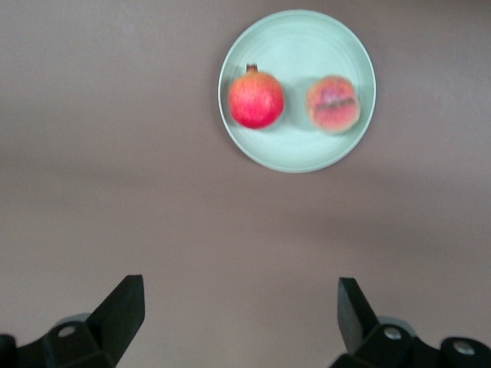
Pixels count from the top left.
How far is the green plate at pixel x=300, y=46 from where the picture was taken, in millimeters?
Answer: About 477 millimeters
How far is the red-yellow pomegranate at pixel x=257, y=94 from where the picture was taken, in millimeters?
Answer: About 419 millimeters
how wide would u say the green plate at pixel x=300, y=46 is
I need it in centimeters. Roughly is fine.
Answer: About 23 centimeters
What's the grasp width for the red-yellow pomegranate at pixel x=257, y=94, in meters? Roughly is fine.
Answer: About 0.07 meters
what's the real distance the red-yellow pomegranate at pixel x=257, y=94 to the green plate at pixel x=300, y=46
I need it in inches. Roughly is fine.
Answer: About 5 inches
